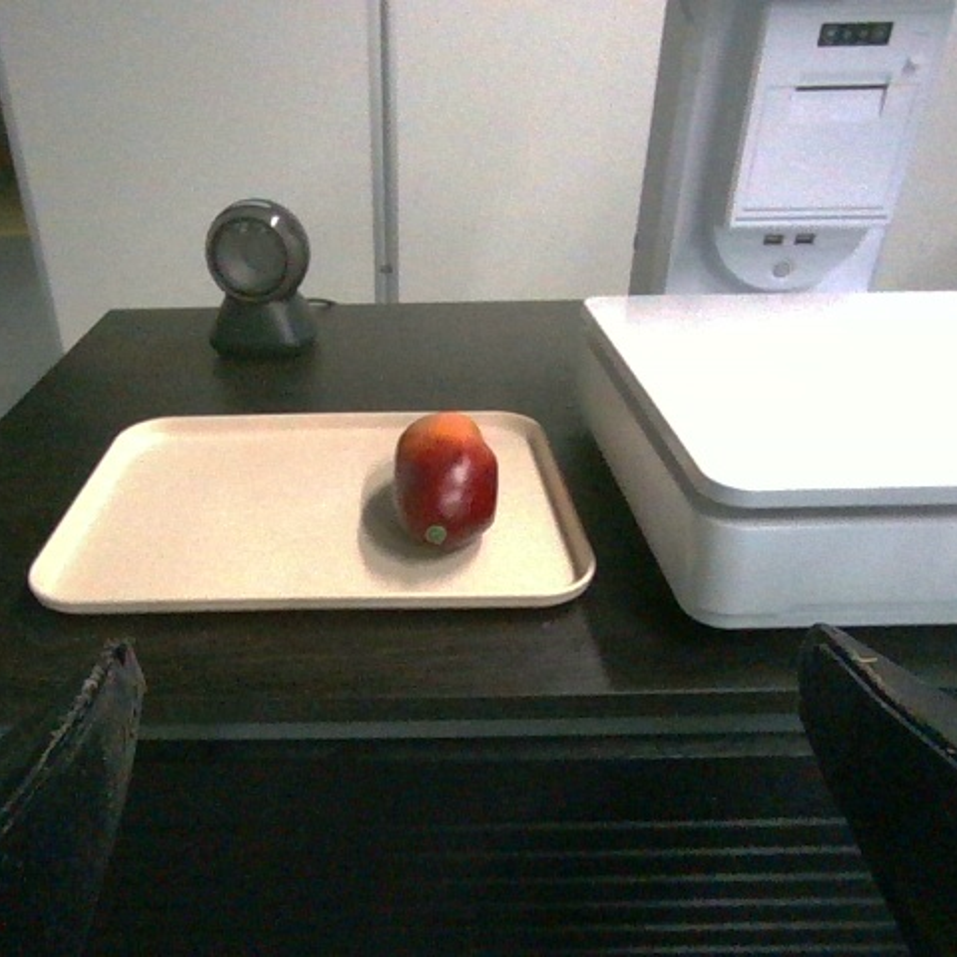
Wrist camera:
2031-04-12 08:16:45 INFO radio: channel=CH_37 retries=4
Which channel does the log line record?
The log line records channel CH_37.
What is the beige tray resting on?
A dark tabletop
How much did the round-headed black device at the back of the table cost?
Can't tell from the photo
What's the minimum gripper opening that fits around the mango at (445,481)? Give it in cm.
I'd put it at 5.6 cm.
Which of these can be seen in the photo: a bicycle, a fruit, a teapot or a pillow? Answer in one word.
Fruit
